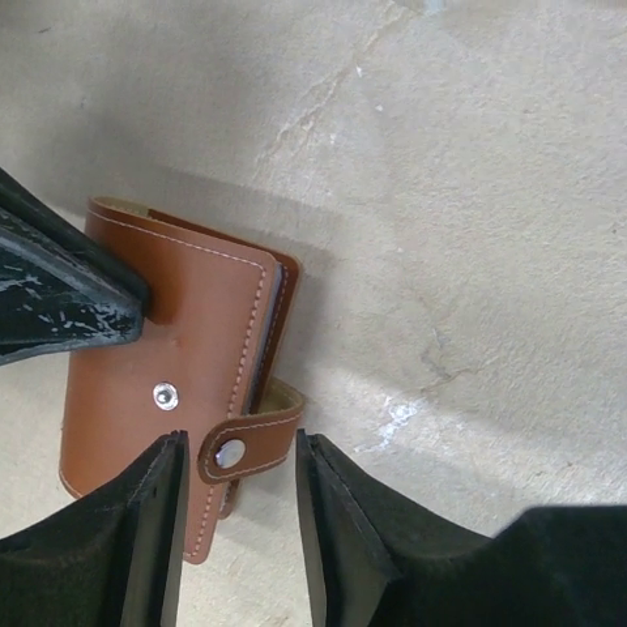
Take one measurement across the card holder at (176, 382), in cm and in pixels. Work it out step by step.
Physical span ≈ 8.1 cm
Edge pixels: (70, 370), (302, 398)
Apparent span = sqrt((302 - 70)^2 + (398 - 370)^2) = 234 px
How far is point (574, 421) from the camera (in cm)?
16.0
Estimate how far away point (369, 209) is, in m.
0.169
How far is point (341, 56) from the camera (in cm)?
16.1
